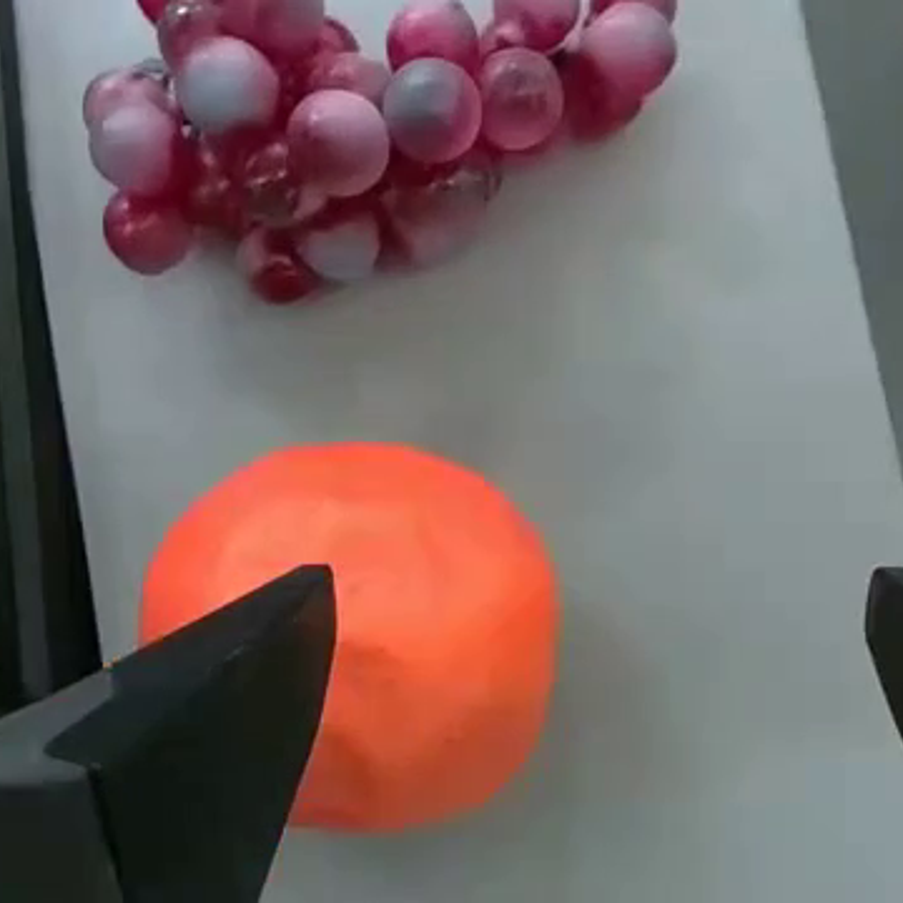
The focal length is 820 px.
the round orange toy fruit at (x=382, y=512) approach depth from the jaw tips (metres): 0.013
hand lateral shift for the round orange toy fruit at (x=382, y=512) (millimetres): left by 32
